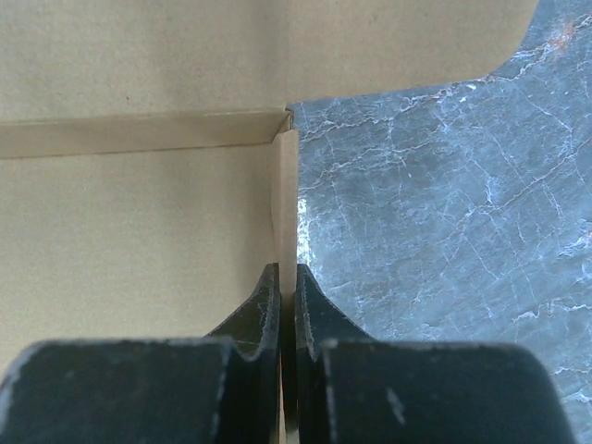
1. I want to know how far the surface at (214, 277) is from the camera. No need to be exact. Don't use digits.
One hundred sixty millimetres
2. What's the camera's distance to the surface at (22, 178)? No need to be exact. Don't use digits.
One hundred forty-six millimetres
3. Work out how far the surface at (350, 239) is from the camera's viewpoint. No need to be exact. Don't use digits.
One hundred seventy-three millimetres
